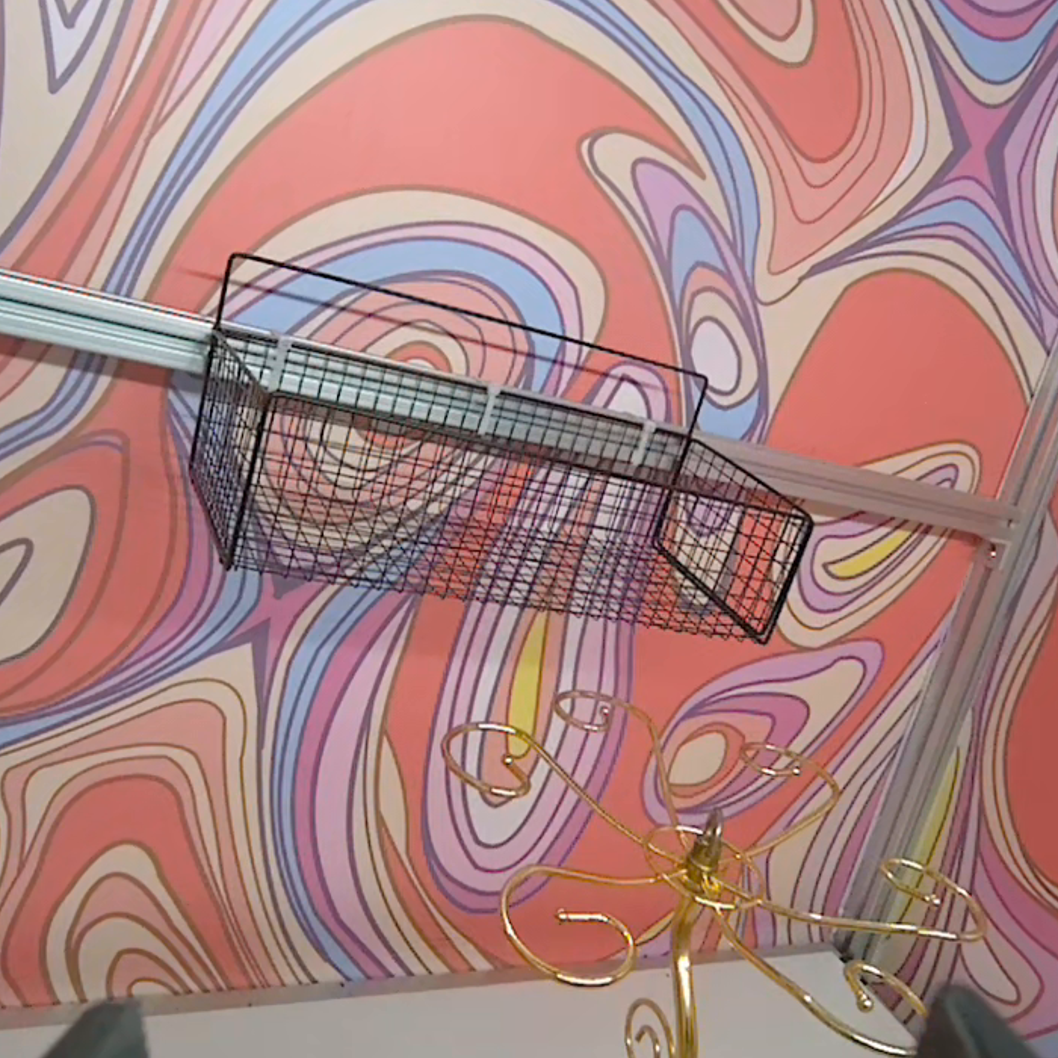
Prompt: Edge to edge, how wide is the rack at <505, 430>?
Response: 204 mm

